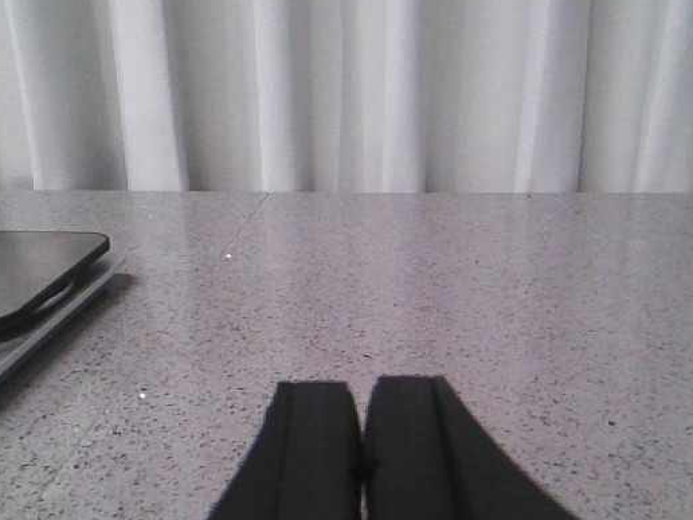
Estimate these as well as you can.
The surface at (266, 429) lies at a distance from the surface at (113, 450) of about 22.9 centimeters.
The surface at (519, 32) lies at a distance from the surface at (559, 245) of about 24.5 centimeters.
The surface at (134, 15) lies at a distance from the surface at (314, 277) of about 37.2 centimeters.
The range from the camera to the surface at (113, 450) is 29.2 centimeters.
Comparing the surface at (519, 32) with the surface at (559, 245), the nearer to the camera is the surface at (559, 245).
